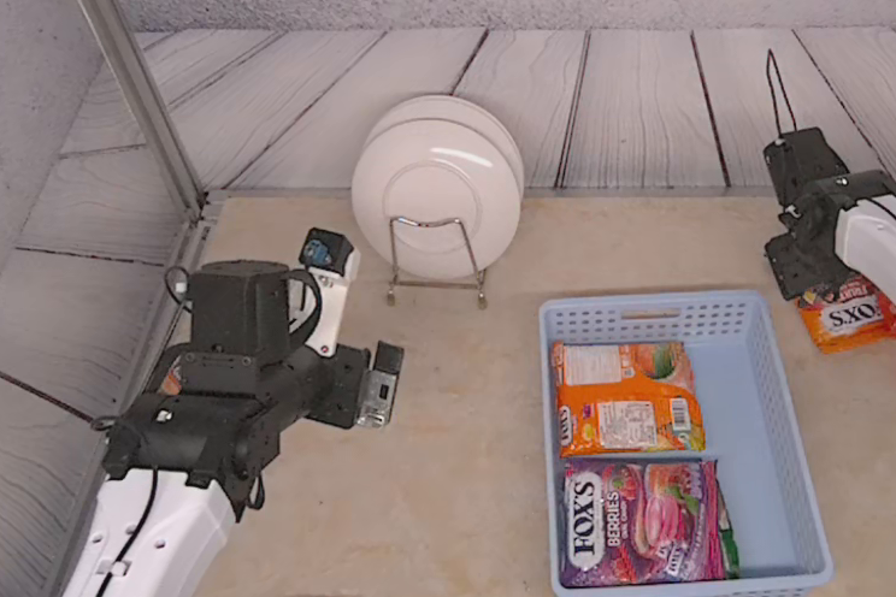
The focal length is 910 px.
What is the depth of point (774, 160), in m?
0.901
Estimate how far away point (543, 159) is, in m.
1.229
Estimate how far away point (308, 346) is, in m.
0.705
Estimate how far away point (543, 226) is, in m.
1.207
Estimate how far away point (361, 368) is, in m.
0.698
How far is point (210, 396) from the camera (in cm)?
58.0
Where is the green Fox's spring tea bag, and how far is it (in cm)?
(728, 541), 88.2 cm
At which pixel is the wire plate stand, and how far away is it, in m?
(479, 287), 1.104 m
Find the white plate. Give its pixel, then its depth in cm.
(436, 182), 103.2 cm
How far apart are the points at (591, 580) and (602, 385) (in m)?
0.225
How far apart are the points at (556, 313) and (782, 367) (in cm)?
25.1
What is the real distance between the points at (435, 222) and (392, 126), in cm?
12.1
